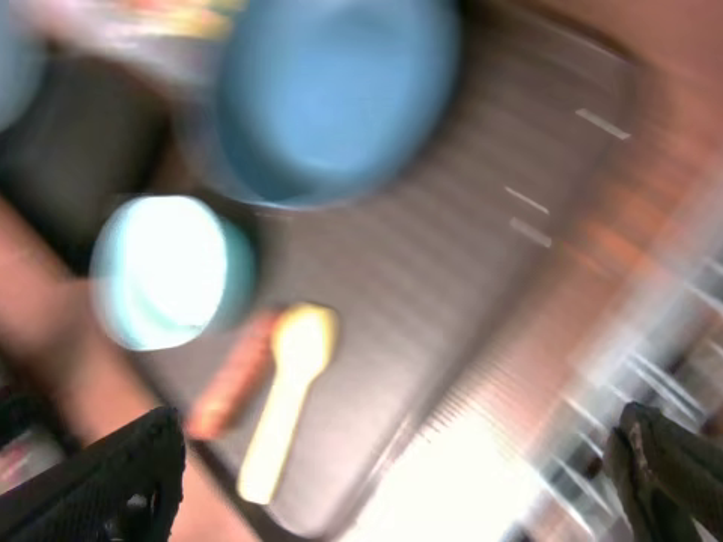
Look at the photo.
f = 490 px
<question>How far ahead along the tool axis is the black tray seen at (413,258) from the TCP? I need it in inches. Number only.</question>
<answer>9.6</answer>
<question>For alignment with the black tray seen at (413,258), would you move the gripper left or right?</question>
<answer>right</answer>
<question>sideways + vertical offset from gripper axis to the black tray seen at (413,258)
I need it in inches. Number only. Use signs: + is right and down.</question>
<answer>[0.6, 2.5]</answer>
